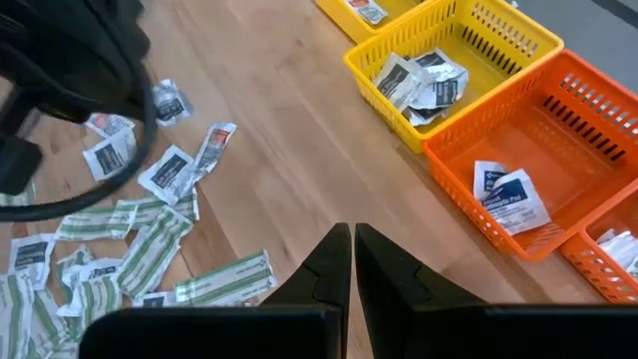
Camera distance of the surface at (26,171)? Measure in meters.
0.190 m

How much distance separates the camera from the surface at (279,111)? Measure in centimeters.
35.0 cm

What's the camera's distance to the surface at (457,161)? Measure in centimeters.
29.6 cm

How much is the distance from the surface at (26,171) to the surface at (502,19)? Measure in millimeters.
388 mm

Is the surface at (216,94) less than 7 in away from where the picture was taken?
nope

